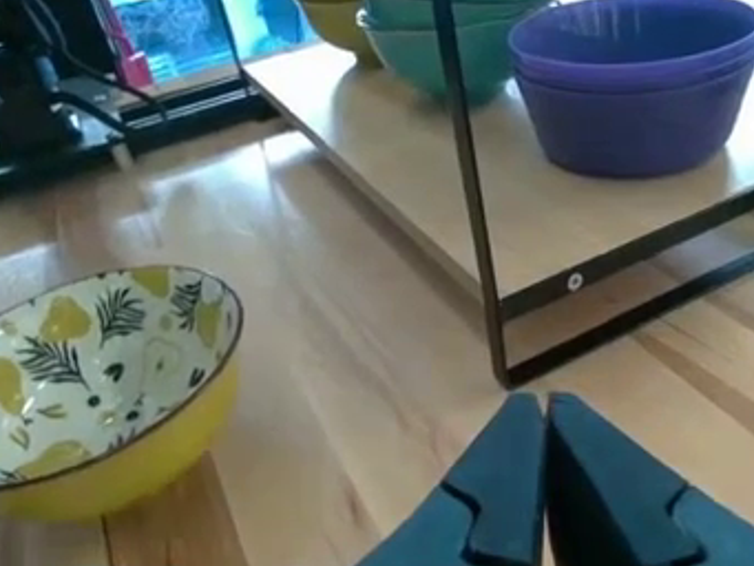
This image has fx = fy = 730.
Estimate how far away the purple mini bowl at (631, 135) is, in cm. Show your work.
Actual span ~ 9.1 cm
Edge pixels: (536, 128), (737, 117)
Span in the image = sqrt((737 - 536)**2 + (128 - 117)**2) = 201 px
Distance = focal length * actual span / span in the image = 730 * 9.1 / 201 = 33.0 cm
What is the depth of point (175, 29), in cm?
313.6
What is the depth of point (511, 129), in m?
0.398
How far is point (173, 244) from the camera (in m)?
0.437
